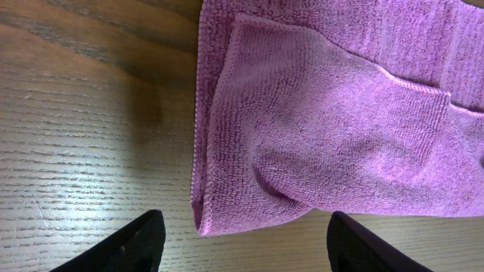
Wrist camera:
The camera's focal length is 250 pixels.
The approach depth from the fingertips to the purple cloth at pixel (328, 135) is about 6.4 centimetres.
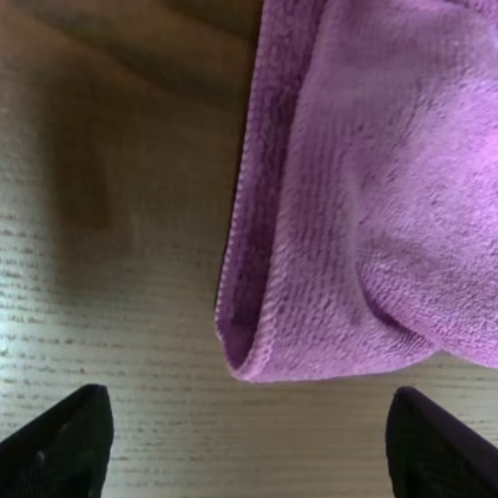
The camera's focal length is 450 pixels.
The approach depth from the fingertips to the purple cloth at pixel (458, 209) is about 6.3 centimetres.
